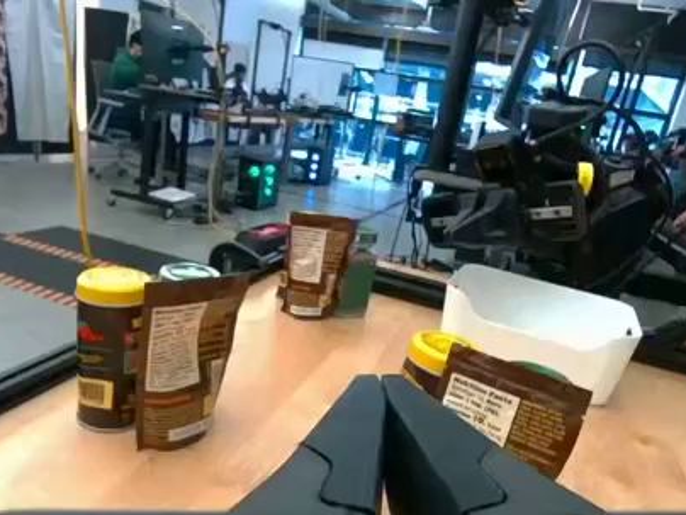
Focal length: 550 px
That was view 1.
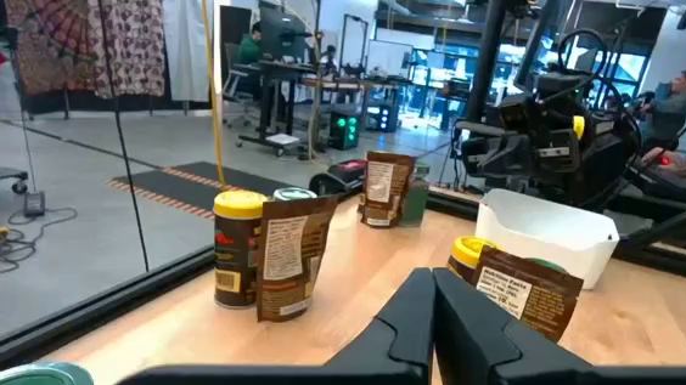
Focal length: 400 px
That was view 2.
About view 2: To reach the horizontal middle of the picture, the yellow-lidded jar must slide right.
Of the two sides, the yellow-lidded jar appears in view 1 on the left.
